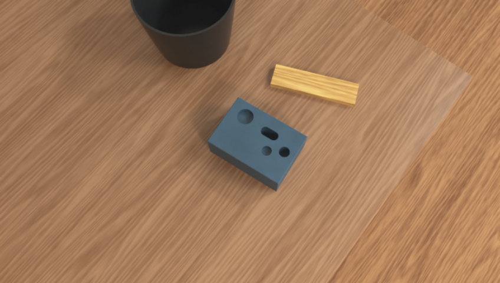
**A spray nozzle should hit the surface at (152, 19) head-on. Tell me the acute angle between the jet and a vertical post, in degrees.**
82

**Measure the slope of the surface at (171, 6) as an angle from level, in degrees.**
81

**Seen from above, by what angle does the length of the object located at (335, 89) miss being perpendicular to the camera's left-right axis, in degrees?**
74

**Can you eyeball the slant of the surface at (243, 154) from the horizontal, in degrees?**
0

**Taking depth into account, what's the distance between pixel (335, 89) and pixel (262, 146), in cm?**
13.9

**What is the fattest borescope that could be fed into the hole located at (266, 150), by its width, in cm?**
1.2

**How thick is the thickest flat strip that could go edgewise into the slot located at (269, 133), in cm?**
1.2

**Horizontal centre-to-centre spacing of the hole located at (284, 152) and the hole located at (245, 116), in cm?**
6.5

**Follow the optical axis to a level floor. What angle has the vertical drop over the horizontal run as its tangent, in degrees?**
71

